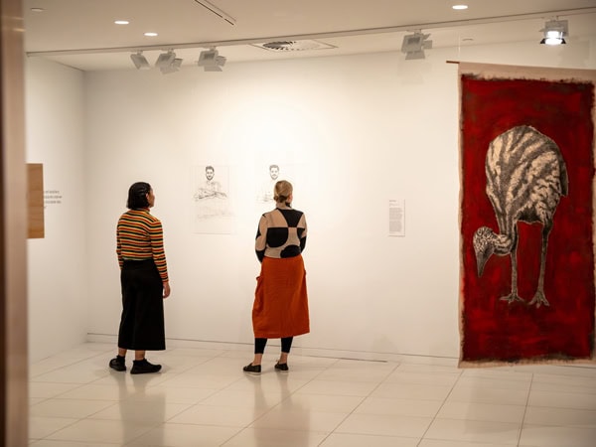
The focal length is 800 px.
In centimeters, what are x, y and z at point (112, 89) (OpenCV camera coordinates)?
(-215, -155, 935)

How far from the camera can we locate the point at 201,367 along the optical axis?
8.12 m

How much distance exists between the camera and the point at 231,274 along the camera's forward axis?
8.93 metres

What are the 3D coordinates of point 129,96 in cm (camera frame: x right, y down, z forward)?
(-194, -146, 928)

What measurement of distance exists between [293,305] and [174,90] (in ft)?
9.92

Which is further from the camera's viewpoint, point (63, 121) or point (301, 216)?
point (63, 121)

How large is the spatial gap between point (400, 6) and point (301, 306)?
303 cm

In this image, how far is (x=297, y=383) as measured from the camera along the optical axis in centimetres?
734

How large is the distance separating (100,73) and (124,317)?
3.18m

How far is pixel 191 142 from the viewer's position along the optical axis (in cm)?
906

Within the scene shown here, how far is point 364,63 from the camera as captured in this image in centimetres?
831

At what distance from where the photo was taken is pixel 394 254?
8242 mm

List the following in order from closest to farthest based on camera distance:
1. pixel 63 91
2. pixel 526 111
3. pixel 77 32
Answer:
1. pixel 526 111
2. pixel 77 32
3. pixel 63 91

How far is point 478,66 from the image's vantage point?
5.56 meters

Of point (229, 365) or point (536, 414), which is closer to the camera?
point (536, 414)

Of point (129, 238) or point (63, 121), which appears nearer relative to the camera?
point (129, 238)

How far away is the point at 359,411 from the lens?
6.33m

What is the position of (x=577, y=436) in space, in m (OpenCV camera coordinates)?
(1.94, 1.48, 5.58)

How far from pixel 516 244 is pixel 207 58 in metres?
3.54

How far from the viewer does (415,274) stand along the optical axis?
322 inches

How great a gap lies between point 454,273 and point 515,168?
8.57 ft

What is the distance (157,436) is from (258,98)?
4.25 m

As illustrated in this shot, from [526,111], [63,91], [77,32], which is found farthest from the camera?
[63,91]
